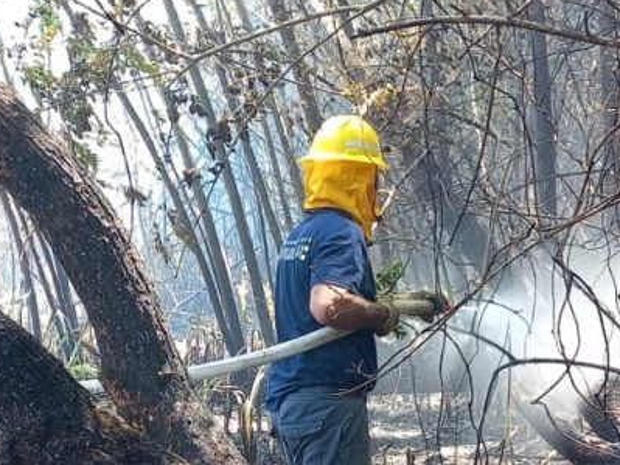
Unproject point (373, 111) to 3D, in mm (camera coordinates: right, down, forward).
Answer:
(338, -650, 5385)

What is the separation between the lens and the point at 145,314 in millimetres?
3337

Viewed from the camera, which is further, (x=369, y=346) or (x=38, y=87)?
(x=38, y=87)

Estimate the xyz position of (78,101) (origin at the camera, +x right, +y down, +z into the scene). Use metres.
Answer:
(-1.02, -0.58, 4.31)

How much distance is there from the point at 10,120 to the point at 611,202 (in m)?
2.10

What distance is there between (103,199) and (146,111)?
3.33 meters

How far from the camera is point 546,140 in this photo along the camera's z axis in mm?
6094

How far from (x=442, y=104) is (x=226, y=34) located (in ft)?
4.61

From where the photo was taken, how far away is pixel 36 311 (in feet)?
21.7

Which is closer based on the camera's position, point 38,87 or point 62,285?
point 38,87

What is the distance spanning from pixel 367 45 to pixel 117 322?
3.39 meters

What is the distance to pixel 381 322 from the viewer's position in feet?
11.2

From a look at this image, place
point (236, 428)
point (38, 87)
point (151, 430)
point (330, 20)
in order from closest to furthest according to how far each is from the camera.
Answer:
point (151, 430) < point (38, 87) < point (236, 428) < point (330, 20)

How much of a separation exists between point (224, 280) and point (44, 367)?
4489mm

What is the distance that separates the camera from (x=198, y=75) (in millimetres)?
6198

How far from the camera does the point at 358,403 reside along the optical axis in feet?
11.4

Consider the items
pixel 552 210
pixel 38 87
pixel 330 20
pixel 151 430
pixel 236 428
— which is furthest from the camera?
pixel 330 20

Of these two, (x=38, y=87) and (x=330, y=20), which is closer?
(x=38, y=87)

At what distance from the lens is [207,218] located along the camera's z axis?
5.96m

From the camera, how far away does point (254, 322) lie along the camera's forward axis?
33.2ft

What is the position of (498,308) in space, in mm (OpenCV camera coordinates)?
(1100, 450, 5894)

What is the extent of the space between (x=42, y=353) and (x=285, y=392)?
1260 millimetres

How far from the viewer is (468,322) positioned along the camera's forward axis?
5.77m
